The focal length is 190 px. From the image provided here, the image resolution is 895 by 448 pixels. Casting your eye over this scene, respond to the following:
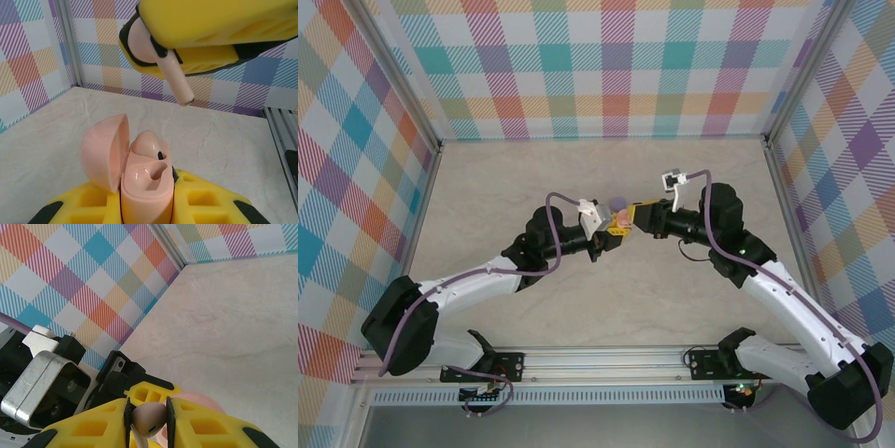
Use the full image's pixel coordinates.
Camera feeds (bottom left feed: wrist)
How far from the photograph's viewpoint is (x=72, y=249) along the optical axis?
64.8 cm

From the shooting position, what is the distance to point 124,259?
0.755 metres

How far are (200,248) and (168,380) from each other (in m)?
0.543

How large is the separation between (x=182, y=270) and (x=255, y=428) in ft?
2.790

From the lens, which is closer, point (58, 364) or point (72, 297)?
point (58, 364)

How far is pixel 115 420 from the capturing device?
6.7cm

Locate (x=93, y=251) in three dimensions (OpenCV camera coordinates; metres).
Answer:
(-0.198, -0.305, 0.687)

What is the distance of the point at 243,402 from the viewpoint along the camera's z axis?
14.36 inches

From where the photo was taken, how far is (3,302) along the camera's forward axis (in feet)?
1.899

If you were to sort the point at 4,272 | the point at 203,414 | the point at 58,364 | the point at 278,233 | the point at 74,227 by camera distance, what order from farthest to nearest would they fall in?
the point at 74,227, the point at 4,272, the point at 278,233, the point at 58,364, the point at 203,414

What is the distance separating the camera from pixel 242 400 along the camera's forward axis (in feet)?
1.209

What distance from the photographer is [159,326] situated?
68.8 centimetres

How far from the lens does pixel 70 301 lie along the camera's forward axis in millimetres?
683

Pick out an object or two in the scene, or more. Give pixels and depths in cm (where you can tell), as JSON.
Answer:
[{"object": "plaid walls", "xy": [64, 261], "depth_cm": 64.4}, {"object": "pale pink earbud", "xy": [149, 414], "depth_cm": 8.5}, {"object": "metal bracket", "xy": [42, 383], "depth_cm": 10.8}, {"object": "pale marbled table", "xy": [236, 315], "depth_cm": 50.3}, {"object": "pink case", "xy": [199, 401]}]

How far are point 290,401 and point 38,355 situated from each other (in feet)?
1.238

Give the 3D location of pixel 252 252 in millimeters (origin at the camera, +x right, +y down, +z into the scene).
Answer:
(332, -268, 620)

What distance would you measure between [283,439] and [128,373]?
0.920 ft

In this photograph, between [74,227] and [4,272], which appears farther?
[74,227]
